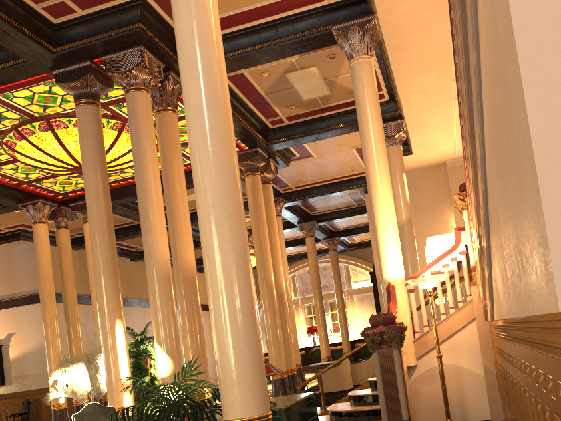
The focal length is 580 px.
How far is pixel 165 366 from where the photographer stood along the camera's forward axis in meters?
7.88

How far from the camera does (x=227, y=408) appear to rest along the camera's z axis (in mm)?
3995

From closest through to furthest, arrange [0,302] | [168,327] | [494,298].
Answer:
[494,298], [168,327], [0,302]

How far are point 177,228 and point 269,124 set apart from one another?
449 centimetres

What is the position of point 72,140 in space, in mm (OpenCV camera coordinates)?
(-3859, -1246, 11477)

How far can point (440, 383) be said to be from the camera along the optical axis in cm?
694

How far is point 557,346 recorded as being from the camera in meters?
2.29

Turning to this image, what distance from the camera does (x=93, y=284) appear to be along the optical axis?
1496 cm

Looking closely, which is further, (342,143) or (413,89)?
(342,143)

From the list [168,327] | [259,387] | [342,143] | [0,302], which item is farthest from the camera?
[0,302]

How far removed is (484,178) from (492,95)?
1.35 metres

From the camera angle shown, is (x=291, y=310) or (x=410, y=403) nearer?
(x=410, y=403)

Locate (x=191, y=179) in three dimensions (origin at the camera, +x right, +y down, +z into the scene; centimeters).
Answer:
(-222, -73, 1512)

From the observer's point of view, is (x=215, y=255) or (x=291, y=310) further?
(x=291, y=310)

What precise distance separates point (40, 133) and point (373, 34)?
6.32 m

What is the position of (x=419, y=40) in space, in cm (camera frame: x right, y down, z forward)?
(238, -291, 1048)

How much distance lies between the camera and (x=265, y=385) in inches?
161

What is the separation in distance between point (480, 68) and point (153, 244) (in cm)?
540

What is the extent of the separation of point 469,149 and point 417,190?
12845 mm

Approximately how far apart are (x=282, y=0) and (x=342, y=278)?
21926 millimetres

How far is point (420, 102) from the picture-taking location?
13.1 metres

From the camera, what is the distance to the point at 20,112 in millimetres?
10864

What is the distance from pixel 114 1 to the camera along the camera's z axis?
8.31 meters
